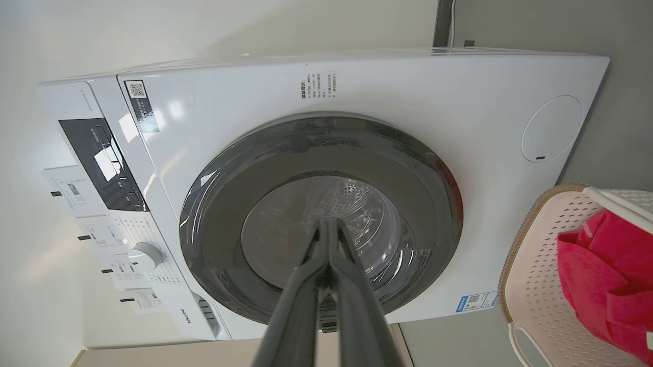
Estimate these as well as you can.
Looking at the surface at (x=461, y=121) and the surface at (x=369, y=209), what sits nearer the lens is the surface at (x=461, y=121).
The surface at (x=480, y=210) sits 479 millimeters from the camera.
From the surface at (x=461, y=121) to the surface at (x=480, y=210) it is 186 millimeters.
